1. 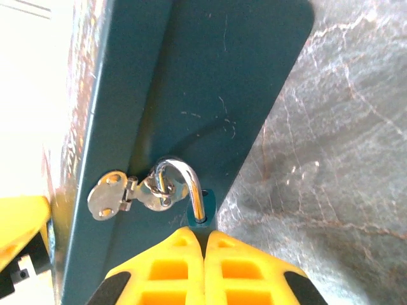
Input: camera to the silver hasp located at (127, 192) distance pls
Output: Looking through the camera, the silver hasp located at (127, 192) is about 0.09 m away.
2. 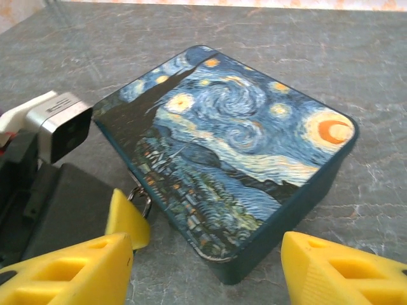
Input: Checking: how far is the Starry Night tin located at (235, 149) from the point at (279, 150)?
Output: Measured in 3D, the distance from the Starry Night tin located at (235, 149) to the point at (279, 150) is 0.03 m.
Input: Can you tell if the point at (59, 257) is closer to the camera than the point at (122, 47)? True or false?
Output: True
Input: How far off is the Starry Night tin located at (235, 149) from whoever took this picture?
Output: The z-distance from the camera to the Starry Night tin located at (235, 149) is 0.16 m.
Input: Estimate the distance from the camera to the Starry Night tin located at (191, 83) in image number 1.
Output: The distance from the camera to the Starry Night tin located at (191, 83) in image number 1 comes out to 0.08 m.
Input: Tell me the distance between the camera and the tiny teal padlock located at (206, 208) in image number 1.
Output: The z-distance from the camera to the tiny teal padlock located at (206, 208) in image number 1 is 0.10 m.
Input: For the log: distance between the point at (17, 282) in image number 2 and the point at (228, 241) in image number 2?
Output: A straight line from the point at (17, 282) in image number 2 to the point at (228, 241) in image number 2 would be 0.09 m long.
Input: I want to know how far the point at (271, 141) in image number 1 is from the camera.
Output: The camera depth at the point at (271, 141) in image number 1 is 0.11 m.
